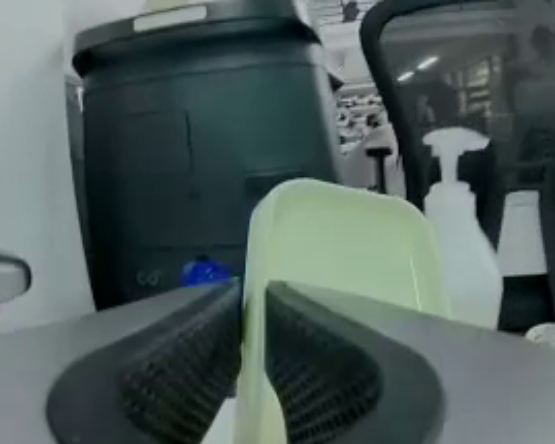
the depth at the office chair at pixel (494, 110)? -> Roughly 496 mm
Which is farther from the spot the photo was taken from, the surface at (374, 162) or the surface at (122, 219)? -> The surface at (374, 162)
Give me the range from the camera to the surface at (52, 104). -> Roughly 430 mm
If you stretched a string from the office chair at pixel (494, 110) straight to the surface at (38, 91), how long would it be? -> Roughly 807 mm
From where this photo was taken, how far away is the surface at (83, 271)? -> Roughly 541 mm
